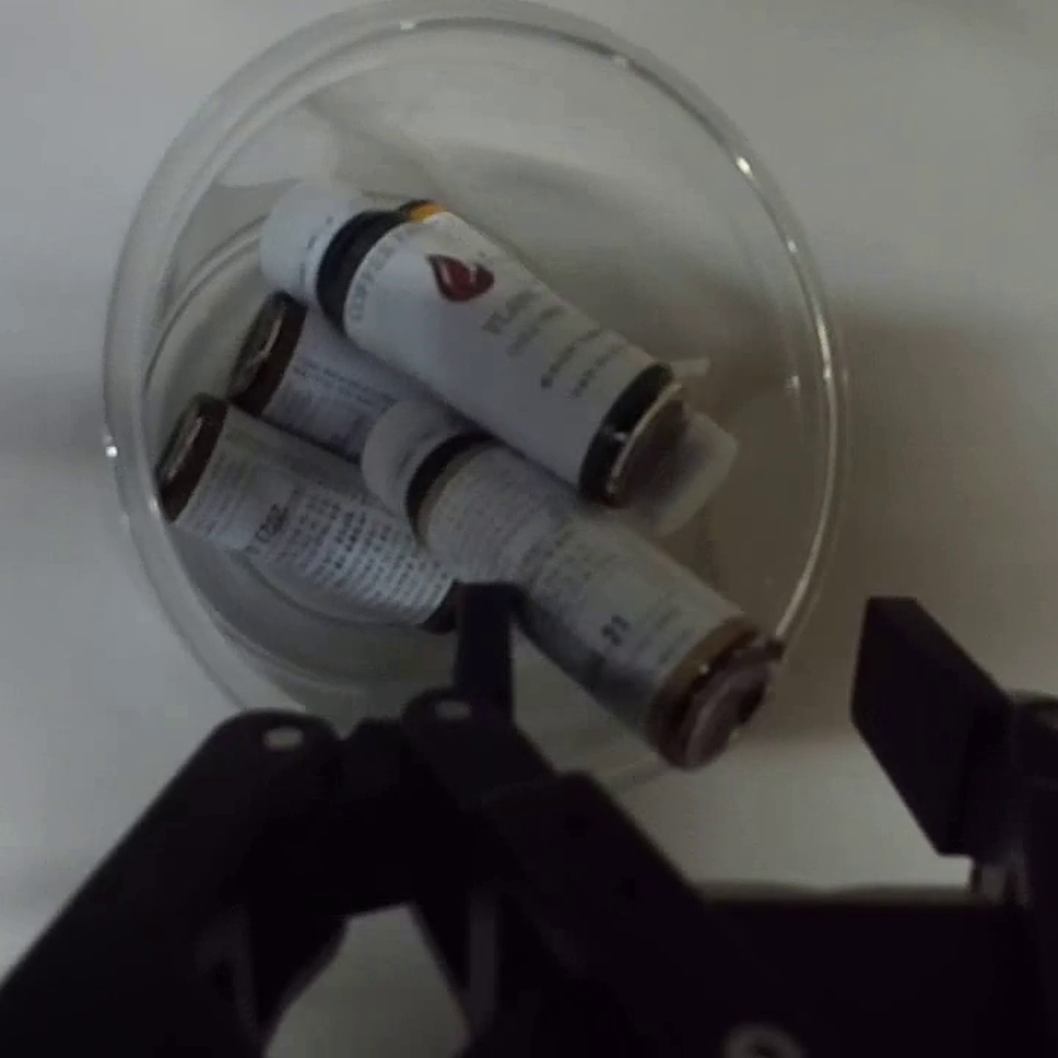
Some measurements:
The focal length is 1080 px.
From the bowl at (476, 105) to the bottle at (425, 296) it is 9.5 cm.
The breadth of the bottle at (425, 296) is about 2.7 cm.
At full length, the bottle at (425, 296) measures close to 8.1 cm.
